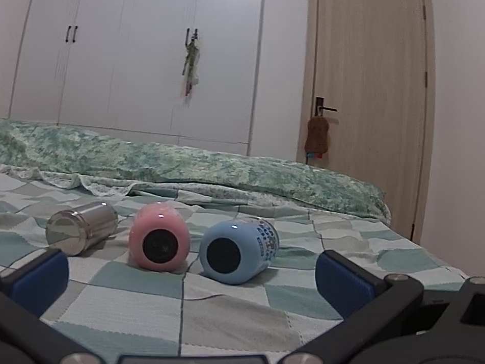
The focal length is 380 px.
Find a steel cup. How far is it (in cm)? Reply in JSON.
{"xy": [81, 227], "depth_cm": 50.7}
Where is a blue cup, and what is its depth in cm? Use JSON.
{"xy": [238, 251], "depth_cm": 45.7}
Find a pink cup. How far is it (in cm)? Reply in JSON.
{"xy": [160, 238], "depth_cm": 48.6}
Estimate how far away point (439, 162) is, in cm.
212.4
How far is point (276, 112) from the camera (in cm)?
235.4
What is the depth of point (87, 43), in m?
2.527
